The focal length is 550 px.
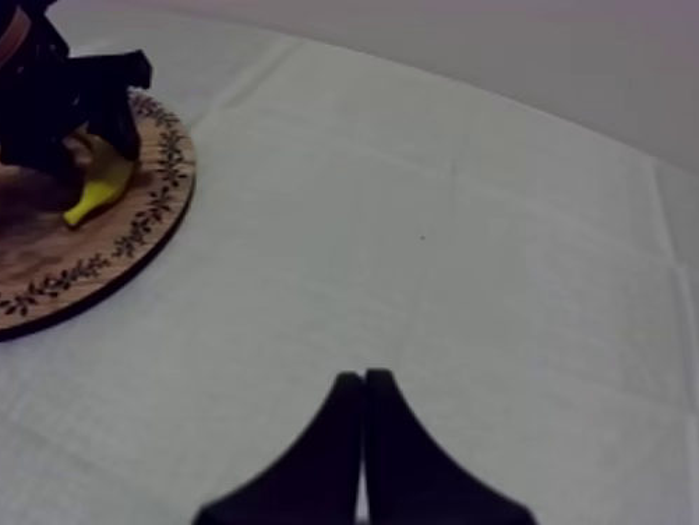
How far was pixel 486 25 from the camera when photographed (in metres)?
0.550

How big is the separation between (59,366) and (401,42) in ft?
1.629

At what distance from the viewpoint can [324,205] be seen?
0.403 metres

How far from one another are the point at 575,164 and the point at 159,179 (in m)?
0.399

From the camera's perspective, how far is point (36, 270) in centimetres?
30.8

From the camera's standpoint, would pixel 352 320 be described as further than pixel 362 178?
No

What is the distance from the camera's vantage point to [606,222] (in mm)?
456

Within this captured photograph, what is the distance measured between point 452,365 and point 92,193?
10.45 inches

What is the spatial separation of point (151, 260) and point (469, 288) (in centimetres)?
21.5

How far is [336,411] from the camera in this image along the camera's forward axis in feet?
0.309

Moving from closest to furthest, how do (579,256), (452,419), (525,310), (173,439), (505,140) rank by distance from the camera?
(173,439), (452,419), (525,310), (579,256), (505,140)

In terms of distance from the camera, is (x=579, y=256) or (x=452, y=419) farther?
(x=579, y=256)

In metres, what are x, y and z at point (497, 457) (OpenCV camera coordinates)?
(0.081, 0.108, 0.279)

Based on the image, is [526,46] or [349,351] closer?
[349,351]

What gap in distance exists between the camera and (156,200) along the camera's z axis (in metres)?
0.365

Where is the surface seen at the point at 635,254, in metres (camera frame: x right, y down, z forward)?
(0.250, -0.007, 0.430)

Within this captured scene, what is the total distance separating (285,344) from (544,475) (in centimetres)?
16.7

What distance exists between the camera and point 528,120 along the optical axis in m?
0.561

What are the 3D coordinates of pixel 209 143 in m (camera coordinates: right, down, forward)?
(-0.117, -0.100, 0.437)

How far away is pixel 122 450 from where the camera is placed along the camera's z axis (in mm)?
246

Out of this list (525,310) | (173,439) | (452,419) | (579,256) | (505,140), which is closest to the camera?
(173,439)

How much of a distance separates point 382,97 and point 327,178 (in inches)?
6.19

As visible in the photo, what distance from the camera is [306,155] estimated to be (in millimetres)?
447
